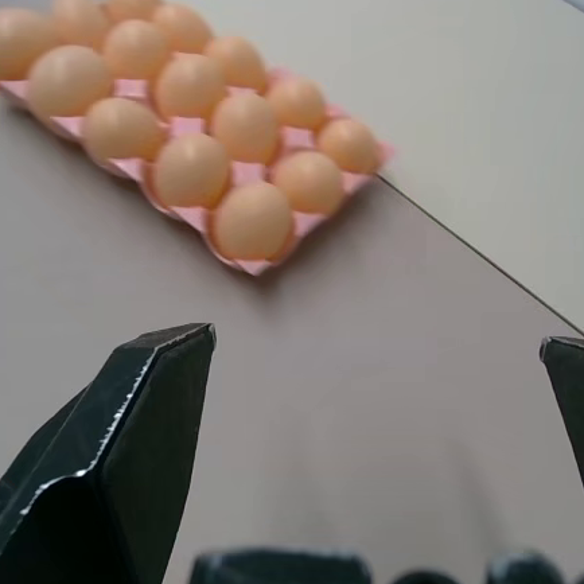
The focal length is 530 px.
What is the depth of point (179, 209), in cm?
28.1
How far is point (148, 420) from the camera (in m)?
0.07
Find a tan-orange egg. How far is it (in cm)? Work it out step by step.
Position in the image: (253, 221)
Edges: (214, 220), (292, 220)
Span in the image = 292 - 214 = 78 px
True span: about 4.1 cm
Distance = focal length * true span / span in the image = 530 * 4.1 / 78 = 27.9 cm
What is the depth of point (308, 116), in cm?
32.4
